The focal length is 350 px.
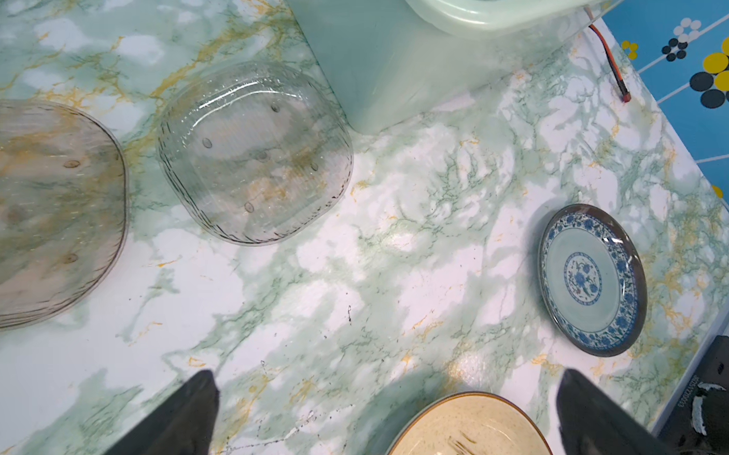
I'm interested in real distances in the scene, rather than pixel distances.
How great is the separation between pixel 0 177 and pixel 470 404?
0.389m

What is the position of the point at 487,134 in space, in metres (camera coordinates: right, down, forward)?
(0.144, -0.103, 0.394)

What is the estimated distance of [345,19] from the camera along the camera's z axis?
249 millimetres

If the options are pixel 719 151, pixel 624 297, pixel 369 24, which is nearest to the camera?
pixel 369 24

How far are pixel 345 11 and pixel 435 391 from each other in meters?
0.306

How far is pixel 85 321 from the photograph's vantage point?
257 mm

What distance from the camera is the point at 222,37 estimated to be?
0.320 meters

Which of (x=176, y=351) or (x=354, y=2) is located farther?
(x=176, y=351)

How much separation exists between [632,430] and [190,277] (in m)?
0.279

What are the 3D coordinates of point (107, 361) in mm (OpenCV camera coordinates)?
(-176, 84, 257)

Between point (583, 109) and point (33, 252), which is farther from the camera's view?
point (583, 109)

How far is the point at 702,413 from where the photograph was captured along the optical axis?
0.379 metres

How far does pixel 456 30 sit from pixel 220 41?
0.245 metres

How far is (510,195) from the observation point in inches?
15.27

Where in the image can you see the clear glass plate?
(253,152)

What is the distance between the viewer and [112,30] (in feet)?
0.958

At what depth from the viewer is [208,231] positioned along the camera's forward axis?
288mm

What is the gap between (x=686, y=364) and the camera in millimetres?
418
